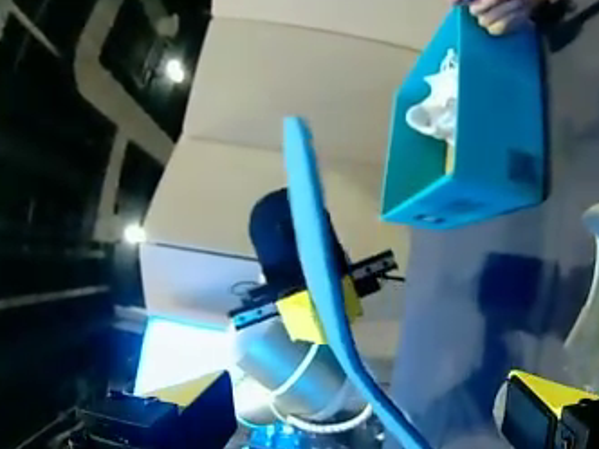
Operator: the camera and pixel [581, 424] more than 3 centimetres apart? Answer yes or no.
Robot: yes
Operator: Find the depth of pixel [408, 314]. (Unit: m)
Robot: 0.913 metres
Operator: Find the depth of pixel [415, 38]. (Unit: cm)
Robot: 212.8 centimetres
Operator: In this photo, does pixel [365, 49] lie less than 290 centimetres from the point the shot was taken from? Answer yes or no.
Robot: yes
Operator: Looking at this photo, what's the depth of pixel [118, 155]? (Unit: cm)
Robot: 519.8 centimetres
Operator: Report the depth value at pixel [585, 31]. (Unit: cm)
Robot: 34.3 centimetres
